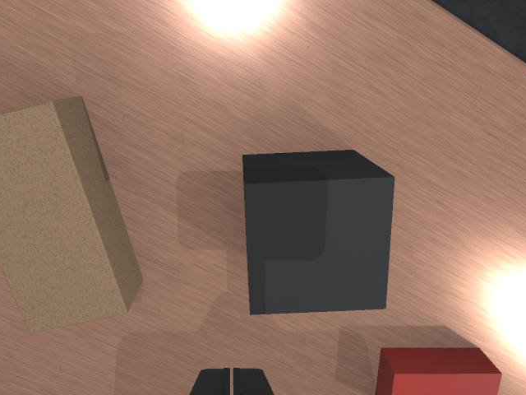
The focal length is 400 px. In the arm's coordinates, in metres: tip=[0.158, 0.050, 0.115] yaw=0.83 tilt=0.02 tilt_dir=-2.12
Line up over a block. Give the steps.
Block: pixel (316, 231)
Spot straight below the gripper: (234, 216)
Offset right in the image ≈ 0.034 m
Offset up in the image ≈ 0.015 m, ignoring height (the point only appears below the landing spot because of the viewpoint)
Image right, in the arm's axes = (cos(yaw), sin(yaw)) = (cos(0.83), sin(0.83)) = (0.675, 0.738)
Image up, in the arm's axes = (-sin(yaw), cos(yaw)) = (-0.738, 0.675)
Move = offset right * image right + offset up * image up = 0.034 * (0.675, 0.738) + 0.015 * (-0.738, 0.675) = (0.012, 0.035) m
Goal = tip + move = (0.158, 0.050) + (0.012, 0.035) = (0.170, 0.085) m
Distance to move = sqrt(0.012^2 + 0.035^2) = 0.037 m
Lined up already (within 0.02 m)? 0.037 >= 0.02, so no
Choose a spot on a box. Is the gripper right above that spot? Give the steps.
Box: pixel (48, 211)
Spot straight below the gripper: (234, 216)
Offset right in the image ≈ -0.088 m
Offset up in the image ≈ 0.016 m
Image right, in the arm's axes = (cos(yaw), sin(yaw)) = (cos(0.83), sin(0.83)) = (0.675, 0.738)
Image up, in the arm's axes = (-sin(yaw), cos(yaw)) = (-0.738, 0.675)
Move = offset right * image right + offset up * image up = -0.088 * (0.675, 0.738) + 0.016 * (-0.738, 0.675) = (-0.071, -0.054) m
Goal = tip + move = (0.158, 0.050) + (-0.071, -0.054) = (0.087, -0.004) m
Distance to move = sqrt((-0.071)^2 + (-0.054)^2) = 0.089 m
Lined up (within 0.02 m)? 0.089 >= 0.02, so no
